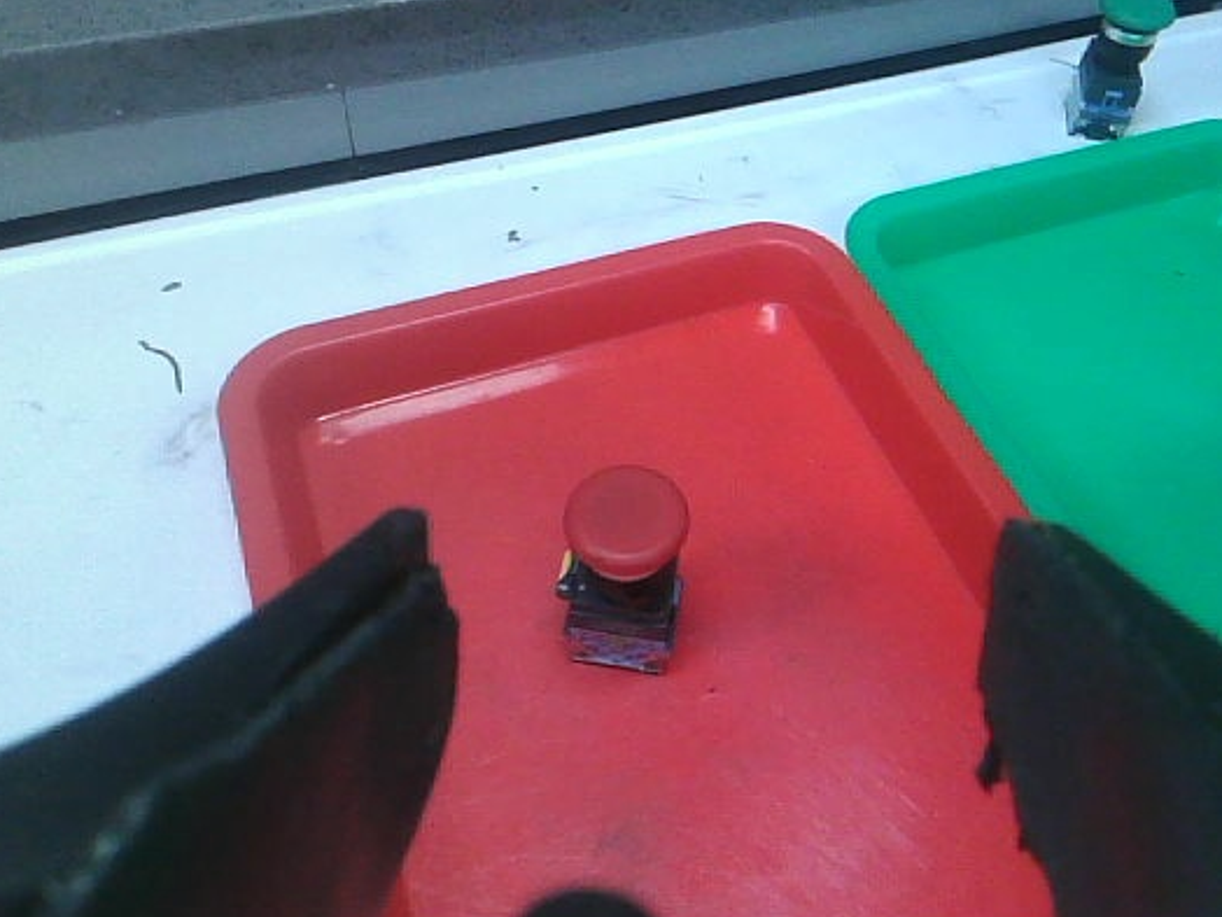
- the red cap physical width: 37 mm
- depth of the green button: 587 mm
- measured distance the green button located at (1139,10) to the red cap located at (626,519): 404 mm
